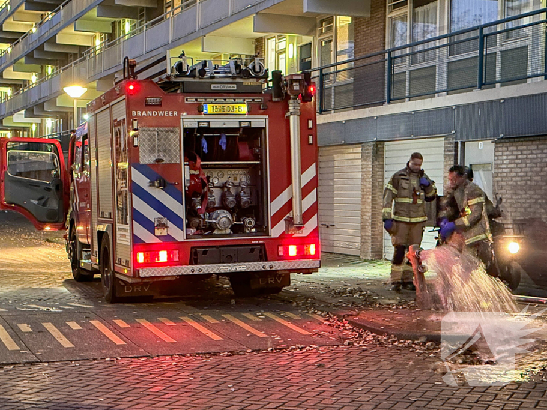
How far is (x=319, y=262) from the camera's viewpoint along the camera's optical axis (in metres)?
11.0

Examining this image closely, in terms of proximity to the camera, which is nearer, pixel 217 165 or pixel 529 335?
pixel 529 335

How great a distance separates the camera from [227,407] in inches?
236

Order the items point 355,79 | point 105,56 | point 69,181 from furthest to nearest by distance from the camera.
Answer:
point 105,56 > point 355,79 > point 69,181

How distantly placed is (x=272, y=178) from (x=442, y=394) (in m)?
5.03

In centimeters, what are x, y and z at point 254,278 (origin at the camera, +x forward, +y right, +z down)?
(1134, -26, 97)

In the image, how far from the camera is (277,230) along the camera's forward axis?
10.8m

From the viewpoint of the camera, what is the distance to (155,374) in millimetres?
7122

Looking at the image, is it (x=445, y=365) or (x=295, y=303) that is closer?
(x=445, y=365)

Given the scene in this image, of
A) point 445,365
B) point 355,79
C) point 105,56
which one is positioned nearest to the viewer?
point 445,365

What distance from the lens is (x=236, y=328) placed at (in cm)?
929

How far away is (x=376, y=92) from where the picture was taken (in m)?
17.6

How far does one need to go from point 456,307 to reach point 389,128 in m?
6.77

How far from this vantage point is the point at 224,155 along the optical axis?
11.0m

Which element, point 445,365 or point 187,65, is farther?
point 187,65

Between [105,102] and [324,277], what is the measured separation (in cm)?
500

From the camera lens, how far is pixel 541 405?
597 centimetres

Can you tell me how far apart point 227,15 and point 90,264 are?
1083 cm

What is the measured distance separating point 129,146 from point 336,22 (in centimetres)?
1073

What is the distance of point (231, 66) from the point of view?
36.1ft

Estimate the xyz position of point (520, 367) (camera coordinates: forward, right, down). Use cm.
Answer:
(715, 207, 136)

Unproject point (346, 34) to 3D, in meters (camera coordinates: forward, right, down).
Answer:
(19.68, 1.67, -3.93)

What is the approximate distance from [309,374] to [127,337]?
245 centimetres
